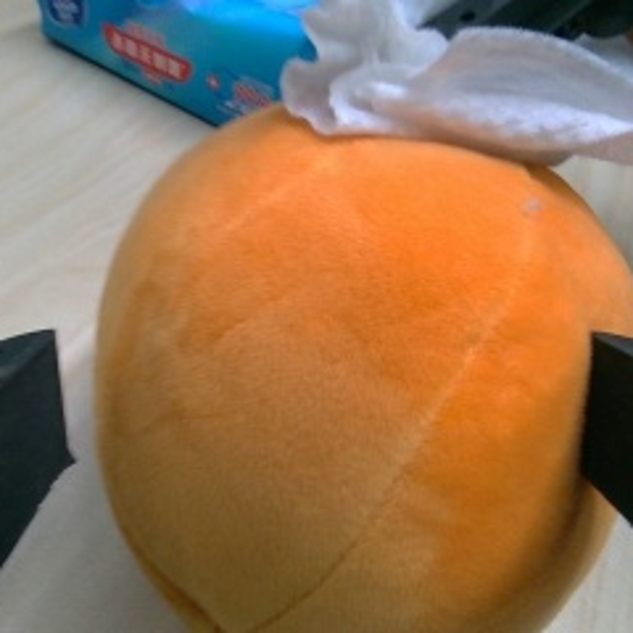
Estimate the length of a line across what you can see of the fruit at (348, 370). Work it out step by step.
True size ≈ 7.7 cm
Edge pixels: (96, 370), (586, 370)
Size in pixels = 586 - 96 = 490 px
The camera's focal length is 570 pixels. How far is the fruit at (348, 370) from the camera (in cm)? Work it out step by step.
Distance = focal length × true size / size in pixels = 570 × 7.7 / 490 = 9.0 cm
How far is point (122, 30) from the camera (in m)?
0.298
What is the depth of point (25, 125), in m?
0.279
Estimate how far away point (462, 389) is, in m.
0.086
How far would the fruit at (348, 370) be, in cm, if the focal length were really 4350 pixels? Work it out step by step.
Distance = focal length × true size / size in pixels = 4350 × 7.7 / 490 = 68.4 cm
